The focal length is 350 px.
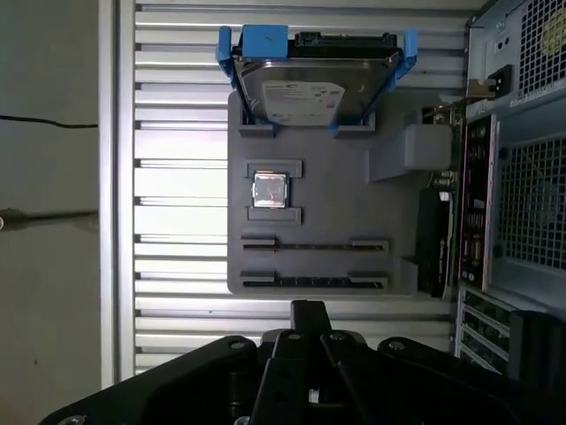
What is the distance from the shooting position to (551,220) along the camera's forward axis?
0.776ft

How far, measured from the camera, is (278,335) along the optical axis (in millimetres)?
122

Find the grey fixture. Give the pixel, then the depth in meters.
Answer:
[353,212], 0.355 meters

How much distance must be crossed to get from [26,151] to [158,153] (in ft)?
3.570

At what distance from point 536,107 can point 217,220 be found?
0.288m

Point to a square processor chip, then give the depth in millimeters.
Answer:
(271, 189), 343 millimeters

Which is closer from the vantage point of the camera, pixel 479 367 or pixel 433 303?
pixel 479 367

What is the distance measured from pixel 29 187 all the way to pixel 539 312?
4.560 feet

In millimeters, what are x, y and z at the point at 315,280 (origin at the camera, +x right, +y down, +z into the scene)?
(32, 65, 356)

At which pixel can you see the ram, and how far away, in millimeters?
(431, 243), 299 millimeters

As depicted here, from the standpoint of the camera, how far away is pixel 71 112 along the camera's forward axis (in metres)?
1.148

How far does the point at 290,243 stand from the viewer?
0.356 metres

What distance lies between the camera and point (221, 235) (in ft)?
1.196

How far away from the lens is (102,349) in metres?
0.367

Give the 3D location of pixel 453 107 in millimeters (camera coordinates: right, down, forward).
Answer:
(132, -85, 269)

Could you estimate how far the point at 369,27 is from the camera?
354 millimetres

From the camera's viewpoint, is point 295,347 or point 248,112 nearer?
point 295,347

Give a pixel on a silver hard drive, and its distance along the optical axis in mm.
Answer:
(309, 88), 244 mm

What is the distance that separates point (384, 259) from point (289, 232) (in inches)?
3.95

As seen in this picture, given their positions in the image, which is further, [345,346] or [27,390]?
[27,390]

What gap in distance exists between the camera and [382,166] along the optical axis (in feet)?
0.978
